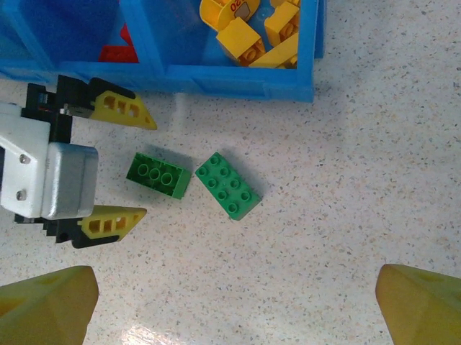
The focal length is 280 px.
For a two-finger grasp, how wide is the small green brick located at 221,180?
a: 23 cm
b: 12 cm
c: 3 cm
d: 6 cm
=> c
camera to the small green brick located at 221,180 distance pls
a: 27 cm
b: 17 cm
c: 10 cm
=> a
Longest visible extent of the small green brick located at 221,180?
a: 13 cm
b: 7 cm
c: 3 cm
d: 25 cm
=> b
